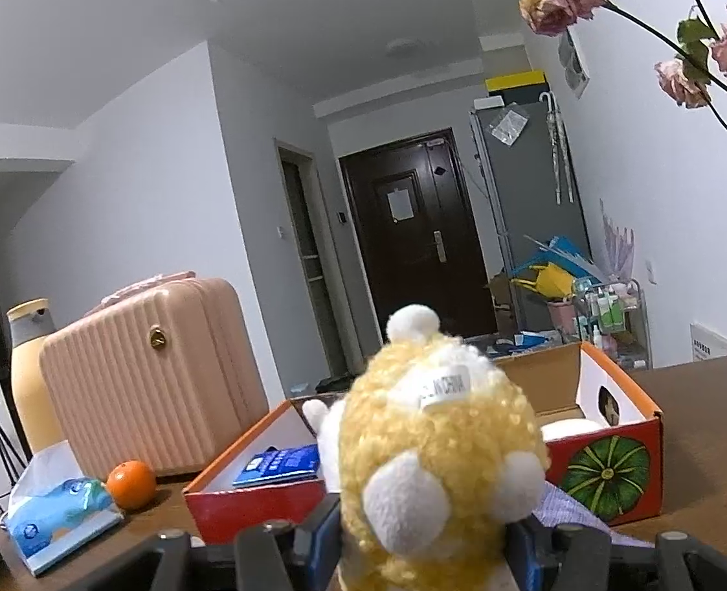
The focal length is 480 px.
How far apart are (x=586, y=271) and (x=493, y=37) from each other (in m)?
2.301

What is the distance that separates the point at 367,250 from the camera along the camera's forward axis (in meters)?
5.014

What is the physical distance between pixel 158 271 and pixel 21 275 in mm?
1711

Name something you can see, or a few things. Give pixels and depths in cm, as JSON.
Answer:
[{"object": "yellow plush", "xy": [432, 492], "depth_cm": 8.7}]

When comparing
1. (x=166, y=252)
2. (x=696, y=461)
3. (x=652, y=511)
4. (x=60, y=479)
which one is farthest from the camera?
(x=166, y=252)

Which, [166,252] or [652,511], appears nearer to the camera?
[652,511]

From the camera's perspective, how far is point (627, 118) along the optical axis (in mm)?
1469

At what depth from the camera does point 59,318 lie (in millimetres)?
3377

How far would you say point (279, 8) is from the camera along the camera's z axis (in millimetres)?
2706

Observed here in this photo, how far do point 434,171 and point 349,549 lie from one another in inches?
191.78

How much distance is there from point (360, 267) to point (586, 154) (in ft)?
9.772

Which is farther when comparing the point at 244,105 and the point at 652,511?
the point at 244,105

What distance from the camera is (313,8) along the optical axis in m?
2.830

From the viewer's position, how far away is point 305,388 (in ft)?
10.676

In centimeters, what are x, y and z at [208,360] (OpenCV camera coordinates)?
(-18.5, 7.1, 54.9)

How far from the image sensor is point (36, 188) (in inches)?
131.58

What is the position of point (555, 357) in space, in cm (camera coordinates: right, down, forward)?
(19.4, 5.9, 46.0)

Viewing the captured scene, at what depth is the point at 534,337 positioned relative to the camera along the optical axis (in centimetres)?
276.8
